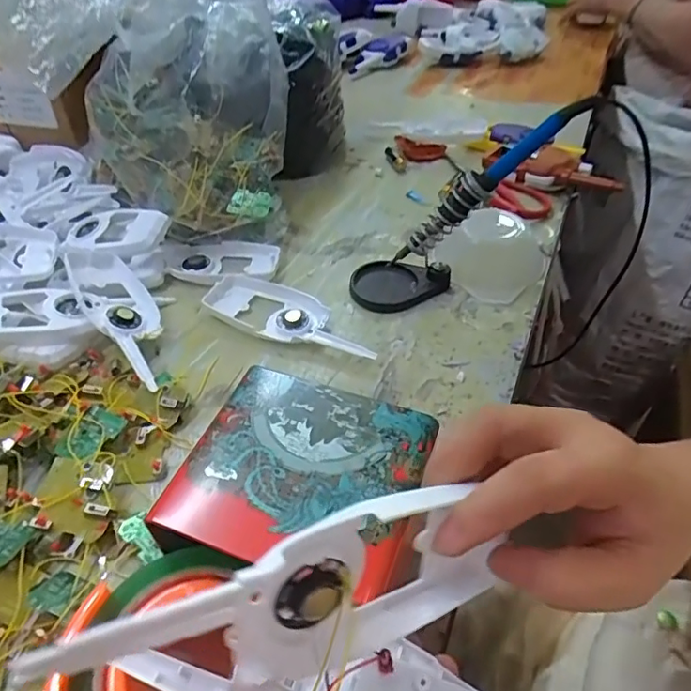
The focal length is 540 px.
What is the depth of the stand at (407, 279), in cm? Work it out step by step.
Opposite edges: (359, 305), (493, 187)
Physical size ≈ 15.9 cm
Size in pixels = √((493 − 359)² + (305 − 187)²) = 179 px
Depth = focal length × physical size / size in pixels = 540 × 15.9 / 179 = 48.0 cm
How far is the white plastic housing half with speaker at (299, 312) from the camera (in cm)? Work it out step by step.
Opposite edges: (204, 306), (377, 354)
Physical size ≈ 15.9 cm
Size in pixels = √((377 − 204)² + (354 − 306)²) = 180 px
Depth = focal length × physical size / size in pixels = 540 × 15.9 / 180 = 47.7 cm
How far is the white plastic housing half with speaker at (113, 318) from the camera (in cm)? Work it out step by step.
Opposite edges: (66, 247), (155, 392)
Physical size ≈ 14.8 cm
Size in pixels = √((155 − 66)² + (392 − 247)²) = 170 px
Depth = focal length × physical size / size in pixels = 540 × 14.8 / 170 = 47.0 cm
